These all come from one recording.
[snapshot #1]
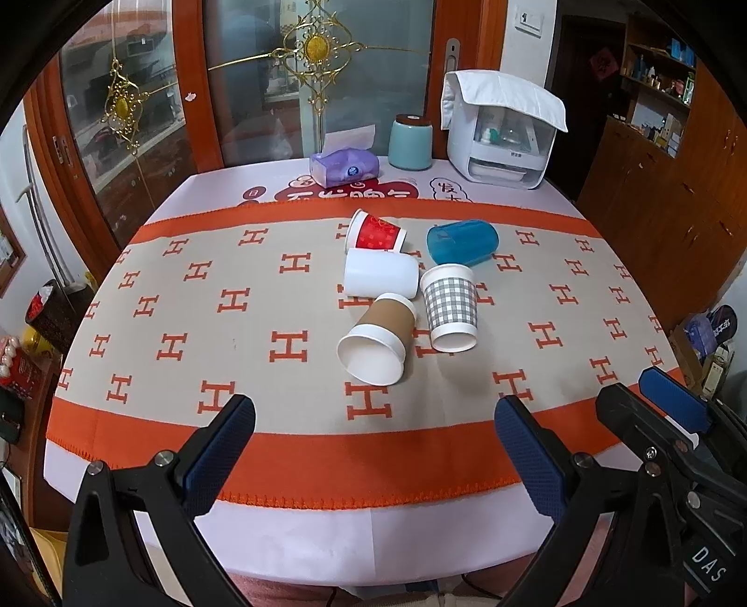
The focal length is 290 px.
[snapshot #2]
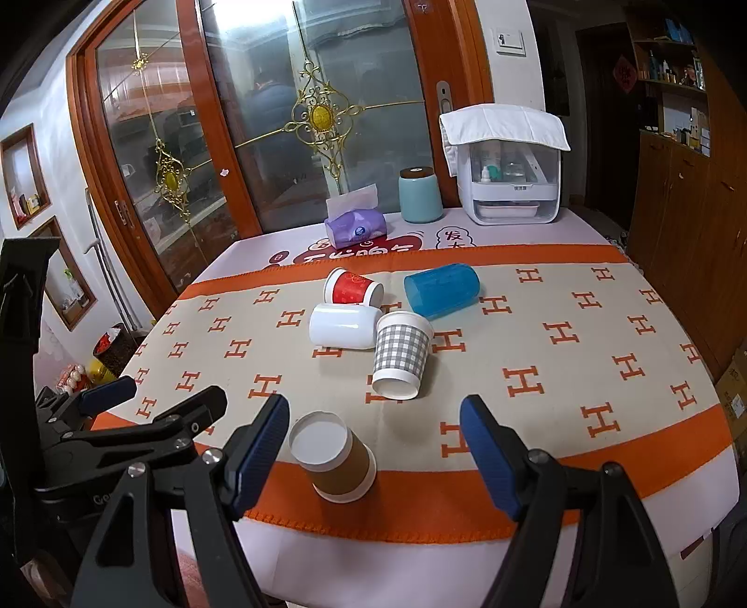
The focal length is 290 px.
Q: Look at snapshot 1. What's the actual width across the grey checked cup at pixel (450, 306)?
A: 60 millimeters
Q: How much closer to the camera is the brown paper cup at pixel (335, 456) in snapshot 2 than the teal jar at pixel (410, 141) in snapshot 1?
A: 392 millimeters
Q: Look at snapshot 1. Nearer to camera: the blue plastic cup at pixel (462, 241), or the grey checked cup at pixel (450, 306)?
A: the grey checked cup
